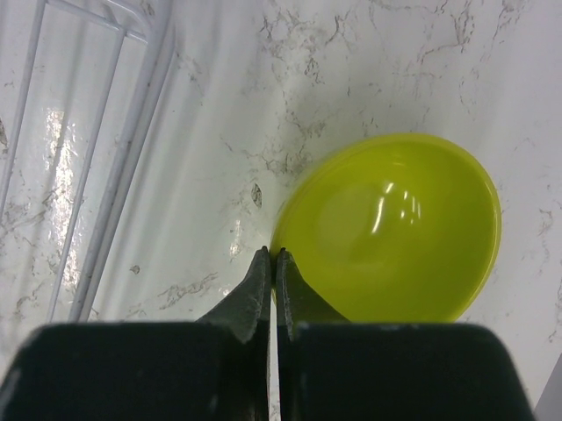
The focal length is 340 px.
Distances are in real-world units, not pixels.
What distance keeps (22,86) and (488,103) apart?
0.806ft

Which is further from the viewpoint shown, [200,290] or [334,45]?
[200,290]

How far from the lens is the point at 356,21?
0.173 metres

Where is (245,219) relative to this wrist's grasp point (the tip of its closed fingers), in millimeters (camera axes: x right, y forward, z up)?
(-17, 48, 16)

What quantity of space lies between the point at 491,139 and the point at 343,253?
116mm

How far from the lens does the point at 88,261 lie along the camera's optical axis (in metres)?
0.187

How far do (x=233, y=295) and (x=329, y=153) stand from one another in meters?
0.119

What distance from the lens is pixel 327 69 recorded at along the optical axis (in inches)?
6.99

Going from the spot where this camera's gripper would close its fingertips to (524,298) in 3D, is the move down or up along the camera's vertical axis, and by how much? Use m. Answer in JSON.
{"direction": "down", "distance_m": 0.047}

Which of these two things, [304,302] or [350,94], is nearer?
[304,302]

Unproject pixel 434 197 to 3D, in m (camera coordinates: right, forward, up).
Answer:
(0.082, 0.181, 0.007)

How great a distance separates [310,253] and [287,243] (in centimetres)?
1.9

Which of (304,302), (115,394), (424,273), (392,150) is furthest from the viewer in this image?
(424,273)

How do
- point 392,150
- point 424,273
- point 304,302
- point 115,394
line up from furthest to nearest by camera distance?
point 424,273 > point 392,150 > point 304,302 > point 115,394

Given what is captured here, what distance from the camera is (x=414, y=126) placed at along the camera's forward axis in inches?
7.77

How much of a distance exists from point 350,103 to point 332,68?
0.021 m

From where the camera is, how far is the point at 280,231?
144 mm

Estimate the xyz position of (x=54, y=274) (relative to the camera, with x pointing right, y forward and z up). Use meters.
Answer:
(-0.123, 0.186, -0.035)

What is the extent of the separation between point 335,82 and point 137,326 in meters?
0.172

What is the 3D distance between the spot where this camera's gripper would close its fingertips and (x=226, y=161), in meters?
0.064

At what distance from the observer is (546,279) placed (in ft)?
0.848

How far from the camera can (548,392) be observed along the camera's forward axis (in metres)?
0.305

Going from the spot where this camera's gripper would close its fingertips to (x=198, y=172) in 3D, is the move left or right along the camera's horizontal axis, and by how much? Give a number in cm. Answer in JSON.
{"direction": "left", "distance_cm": 4.1}

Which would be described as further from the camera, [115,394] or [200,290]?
[200,290]

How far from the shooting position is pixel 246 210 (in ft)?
0.639

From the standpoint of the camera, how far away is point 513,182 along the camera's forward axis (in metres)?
0.223

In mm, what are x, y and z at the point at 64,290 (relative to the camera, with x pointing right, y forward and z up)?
(-120, 190, -45)
